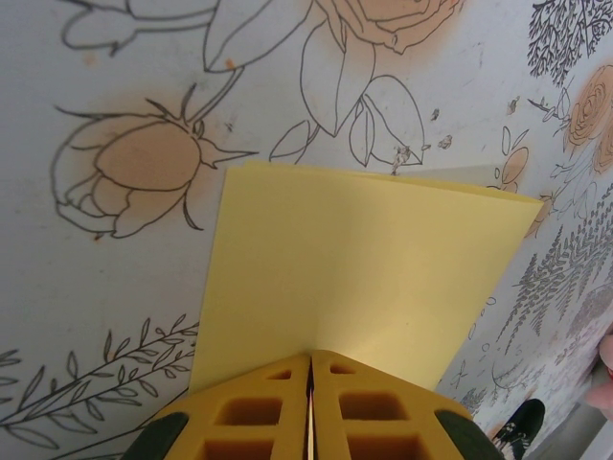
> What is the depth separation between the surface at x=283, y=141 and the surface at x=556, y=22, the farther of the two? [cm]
3.1 cm
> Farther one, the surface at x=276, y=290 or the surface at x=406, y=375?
the surface at x=406, y=375
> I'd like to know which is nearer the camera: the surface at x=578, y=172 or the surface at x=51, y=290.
the surface at x=51, y=290
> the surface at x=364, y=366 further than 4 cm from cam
yes
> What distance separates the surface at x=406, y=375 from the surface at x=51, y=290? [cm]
11.1 cm
